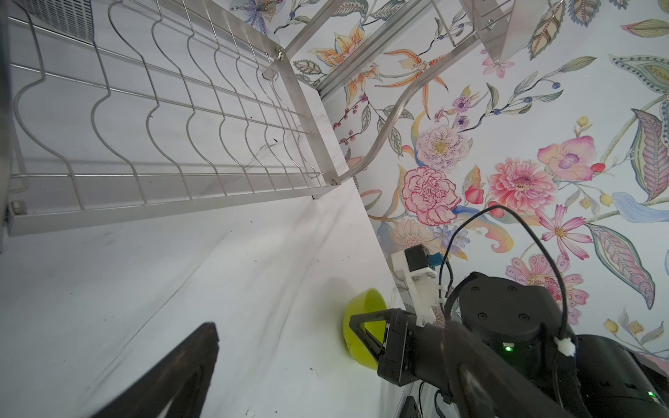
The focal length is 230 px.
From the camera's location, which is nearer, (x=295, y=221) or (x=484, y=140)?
(x=295, y=221)

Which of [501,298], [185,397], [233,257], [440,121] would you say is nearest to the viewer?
[185,397]

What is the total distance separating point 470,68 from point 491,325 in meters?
0.58

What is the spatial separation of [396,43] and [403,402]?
0.79 meters

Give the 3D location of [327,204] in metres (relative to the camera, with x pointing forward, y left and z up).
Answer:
(0.498, 0.008, -0.002)

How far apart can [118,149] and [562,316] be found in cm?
40.4

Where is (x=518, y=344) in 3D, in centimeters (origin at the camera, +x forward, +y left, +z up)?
(17.1, -13.7, -9.6)

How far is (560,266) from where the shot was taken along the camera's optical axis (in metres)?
0.50

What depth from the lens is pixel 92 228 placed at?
19.5cm

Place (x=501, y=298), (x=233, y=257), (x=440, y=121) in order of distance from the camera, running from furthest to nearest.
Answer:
(x=440, y=121)
(x=233, y=257)
(x=501, y=298)

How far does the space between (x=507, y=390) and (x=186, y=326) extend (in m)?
0.25

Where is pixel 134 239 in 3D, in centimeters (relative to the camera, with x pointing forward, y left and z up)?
(21.4, 18.0, -3.1)

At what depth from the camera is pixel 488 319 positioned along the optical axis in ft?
0.61

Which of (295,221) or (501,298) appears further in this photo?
(295,221)

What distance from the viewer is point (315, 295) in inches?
14.50

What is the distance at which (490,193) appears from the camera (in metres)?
0.55

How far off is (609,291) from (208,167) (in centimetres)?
75.4

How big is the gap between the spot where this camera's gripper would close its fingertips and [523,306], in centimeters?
18.1

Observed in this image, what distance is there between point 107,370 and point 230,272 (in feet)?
0.39

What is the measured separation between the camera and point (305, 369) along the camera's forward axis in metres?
0.30

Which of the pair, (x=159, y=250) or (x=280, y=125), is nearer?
(x=159, y=250)

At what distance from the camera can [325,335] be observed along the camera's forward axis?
35.2cm

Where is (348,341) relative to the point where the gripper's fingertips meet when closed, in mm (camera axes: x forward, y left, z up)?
(261, -27, -144)

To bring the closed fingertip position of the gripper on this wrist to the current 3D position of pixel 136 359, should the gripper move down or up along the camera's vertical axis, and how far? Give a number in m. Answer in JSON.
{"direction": "down", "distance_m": 0.065}

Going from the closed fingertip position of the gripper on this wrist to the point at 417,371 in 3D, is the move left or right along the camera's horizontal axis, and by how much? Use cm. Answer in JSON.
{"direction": "right", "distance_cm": 9.6}

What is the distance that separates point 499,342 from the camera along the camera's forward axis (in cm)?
17.6

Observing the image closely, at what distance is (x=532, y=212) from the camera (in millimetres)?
514
